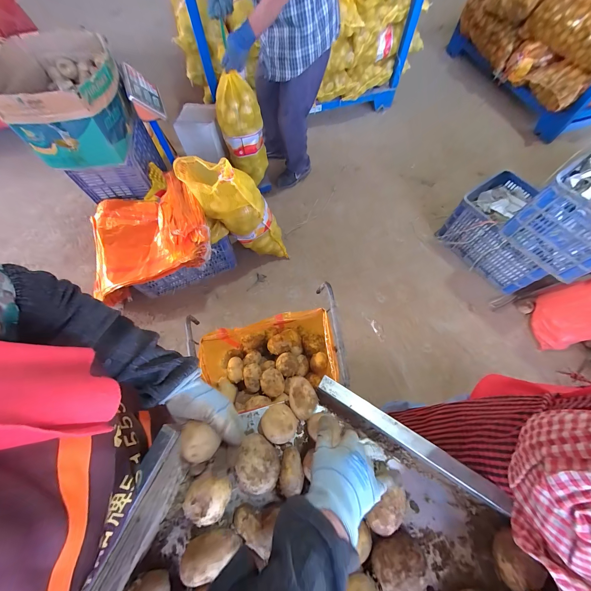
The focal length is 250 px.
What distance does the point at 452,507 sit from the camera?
0.395 m

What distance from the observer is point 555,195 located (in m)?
0.896

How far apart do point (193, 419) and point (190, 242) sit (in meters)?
0.767

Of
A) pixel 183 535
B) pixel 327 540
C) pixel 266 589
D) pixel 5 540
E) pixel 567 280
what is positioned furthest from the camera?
pixel 567 280

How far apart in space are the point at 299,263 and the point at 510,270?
106.1cm

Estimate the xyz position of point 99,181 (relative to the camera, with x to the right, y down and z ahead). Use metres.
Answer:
(-0.922, -0.533, 1.182)

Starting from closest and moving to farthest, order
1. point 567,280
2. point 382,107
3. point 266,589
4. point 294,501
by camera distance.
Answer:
point 266,589 < point 294,501 < point 567,280 < point 382,107

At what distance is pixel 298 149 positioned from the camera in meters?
1.504

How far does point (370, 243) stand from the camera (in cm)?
143.7

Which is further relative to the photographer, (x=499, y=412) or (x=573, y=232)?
(x=573, y=232)

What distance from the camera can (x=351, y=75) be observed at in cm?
164.7

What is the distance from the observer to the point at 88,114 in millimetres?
880

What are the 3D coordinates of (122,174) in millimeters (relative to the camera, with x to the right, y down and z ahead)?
(-808, -565, 1175)

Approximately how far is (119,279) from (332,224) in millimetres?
1154

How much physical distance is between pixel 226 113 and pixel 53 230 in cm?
122.0

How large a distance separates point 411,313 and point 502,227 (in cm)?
54.6

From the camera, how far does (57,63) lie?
111.3cm

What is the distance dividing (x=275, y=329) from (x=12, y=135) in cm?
249.1

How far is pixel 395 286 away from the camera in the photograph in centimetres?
136.3

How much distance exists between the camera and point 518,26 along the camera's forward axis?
63.10 inches

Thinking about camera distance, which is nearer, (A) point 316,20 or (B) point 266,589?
(B) point 266,589

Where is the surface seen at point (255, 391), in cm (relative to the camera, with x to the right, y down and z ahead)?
(-10.2, 24.4, 64.1)
